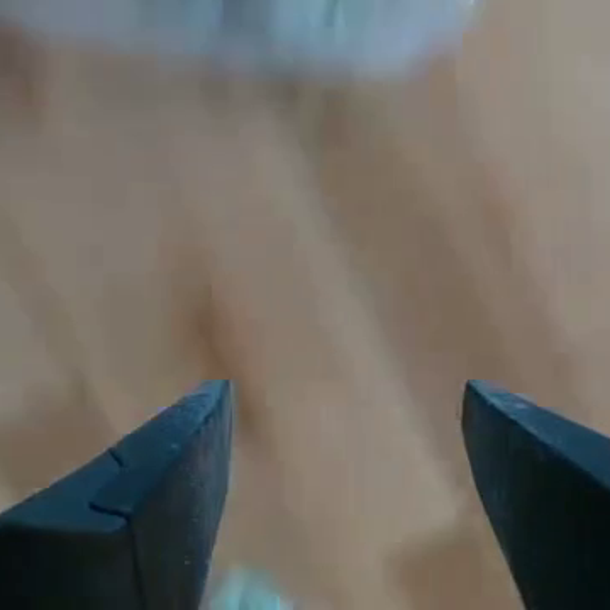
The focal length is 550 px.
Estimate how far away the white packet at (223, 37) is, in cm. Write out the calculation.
Actual span ~ 12.3 cm
Endpoints: (53, 37), (460, 37)
Span in the image = 460 - 53 = 407 px
Depth = focal length * actual span / span in the image = 550 * 12.3 / 407 = 16.6 cm
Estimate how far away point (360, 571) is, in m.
0.18
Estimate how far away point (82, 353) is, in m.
0.17
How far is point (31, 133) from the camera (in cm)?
16.7
